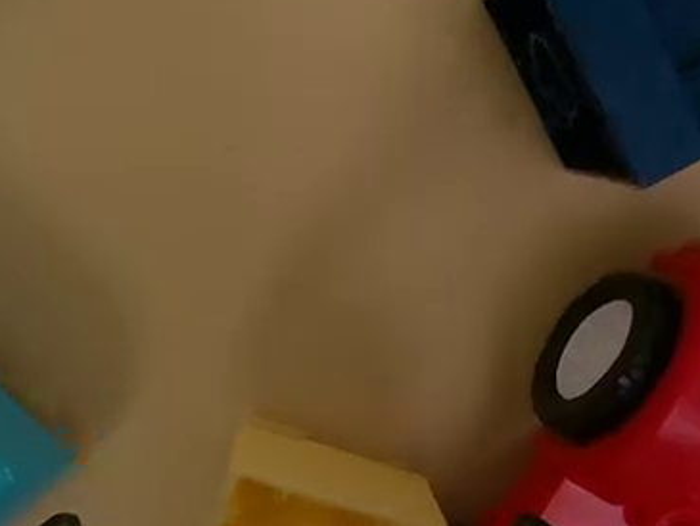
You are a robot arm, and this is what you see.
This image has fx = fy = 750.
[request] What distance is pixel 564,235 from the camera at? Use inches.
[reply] Approx. 5.0 inches
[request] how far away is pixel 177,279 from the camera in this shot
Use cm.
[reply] Approx. 12.2 centimetres
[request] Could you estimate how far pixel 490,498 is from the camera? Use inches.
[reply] Approx. 5.2 inches
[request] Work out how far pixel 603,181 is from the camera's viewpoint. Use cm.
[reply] Approx. 12.7 centimetres
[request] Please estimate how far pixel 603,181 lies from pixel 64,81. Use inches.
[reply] Approx. 3.5 inches
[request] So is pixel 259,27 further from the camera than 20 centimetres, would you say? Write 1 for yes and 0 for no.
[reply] 0
